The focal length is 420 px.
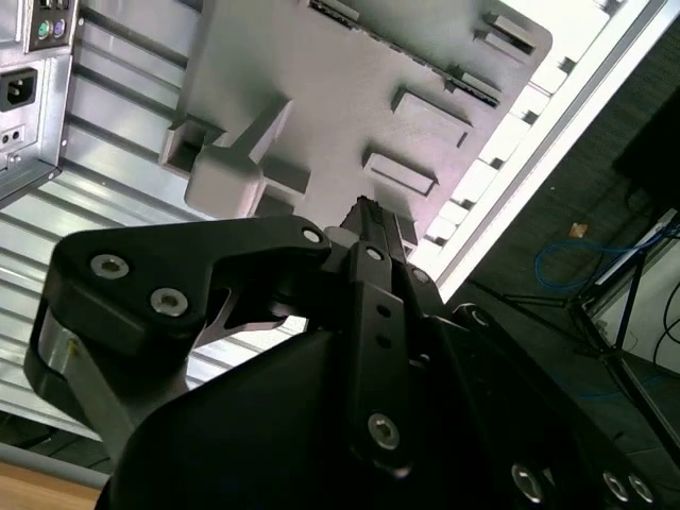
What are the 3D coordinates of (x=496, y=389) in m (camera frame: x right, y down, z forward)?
(0.033, 0.029, 0.087)

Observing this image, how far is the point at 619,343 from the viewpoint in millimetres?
1064

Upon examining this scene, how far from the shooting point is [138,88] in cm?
30.9

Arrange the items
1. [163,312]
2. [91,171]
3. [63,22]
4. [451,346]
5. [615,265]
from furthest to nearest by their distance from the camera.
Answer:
[615,265]
[91,171]
[63,22]
[451,346]
[163,312]

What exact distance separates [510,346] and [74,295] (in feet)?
0.343

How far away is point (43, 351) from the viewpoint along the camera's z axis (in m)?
0.082

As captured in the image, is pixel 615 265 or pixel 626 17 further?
pixel 615 265

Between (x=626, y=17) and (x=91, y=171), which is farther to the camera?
(x=91, y=171)

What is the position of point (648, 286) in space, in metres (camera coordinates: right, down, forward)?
(0.896, 0.101, 1.203)

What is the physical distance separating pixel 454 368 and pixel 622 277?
1376 millimetres

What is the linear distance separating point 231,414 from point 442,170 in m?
0.290

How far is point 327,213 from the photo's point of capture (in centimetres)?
34.7

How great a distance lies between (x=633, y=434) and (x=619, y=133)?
4.414 feet

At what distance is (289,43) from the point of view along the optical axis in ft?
0.924

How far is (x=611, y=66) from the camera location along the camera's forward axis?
11.22 inches

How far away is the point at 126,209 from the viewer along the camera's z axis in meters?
0.362

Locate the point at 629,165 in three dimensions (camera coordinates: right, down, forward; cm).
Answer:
(79.5, -23.6, 113.7)

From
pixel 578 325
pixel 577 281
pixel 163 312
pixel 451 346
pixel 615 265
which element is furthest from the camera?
pixel 577 281

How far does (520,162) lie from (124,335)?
319mm

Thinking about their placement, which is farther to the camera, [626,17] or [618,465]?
[626,17]

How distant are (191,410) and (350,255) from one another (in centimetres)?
7.0

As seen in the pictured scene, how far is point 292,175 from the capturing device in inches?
12.32

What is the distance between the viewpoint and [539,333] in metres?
1.455
